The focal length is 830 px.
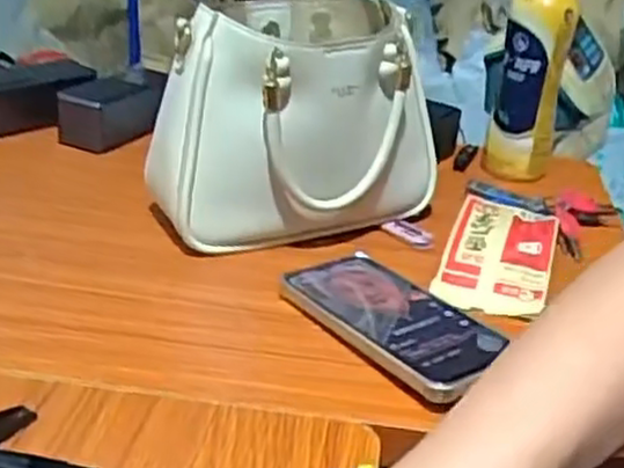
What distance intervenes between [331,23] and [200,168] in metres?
0.190

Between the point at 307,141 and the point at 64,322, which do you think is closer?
the point at 64,322

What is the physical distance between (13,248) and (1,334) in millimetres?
109

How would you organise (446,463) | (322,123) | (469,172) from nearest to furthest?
(446,463), (322,123), (469,172)

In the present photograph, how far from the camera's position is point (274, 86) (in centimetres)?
56.5

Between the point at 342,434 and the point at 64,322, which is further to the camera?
the point at 64,322

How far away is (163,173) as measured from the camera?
0.636m

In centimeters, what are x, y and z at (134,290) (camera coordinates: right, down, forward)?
(-12.1, 3.9, 57.7)

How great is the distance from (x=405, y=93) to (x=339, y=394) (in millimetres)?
252

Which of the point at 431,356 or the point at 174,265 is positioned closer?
the point at 431,356

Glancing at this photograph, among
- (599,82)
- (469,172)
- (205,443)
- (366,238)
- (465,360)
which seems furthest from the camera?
(599,82)

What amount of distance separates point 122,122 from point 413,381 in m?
0.437

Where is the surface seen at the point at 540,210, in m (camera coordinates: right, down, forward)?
(0.200, -0.021, 0.720)

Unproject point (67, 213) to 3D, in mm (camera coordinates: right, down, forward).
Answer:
(-194, -16, 675)

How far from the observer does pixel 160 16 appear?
4.803 feet

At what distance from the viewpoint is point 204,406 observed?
1.539 feet

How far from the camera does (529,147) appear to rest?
79.3cm

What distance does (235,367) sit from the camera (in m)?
0.507

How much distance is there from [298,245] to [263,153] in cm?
8.4

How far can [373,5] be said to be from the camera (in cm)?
67.5

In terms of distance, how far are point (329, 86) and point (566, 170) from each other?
0.335 m

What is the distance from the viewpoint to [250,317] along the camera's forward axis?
0.561 meters

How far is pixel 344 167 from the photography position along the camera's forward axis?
2.040ft
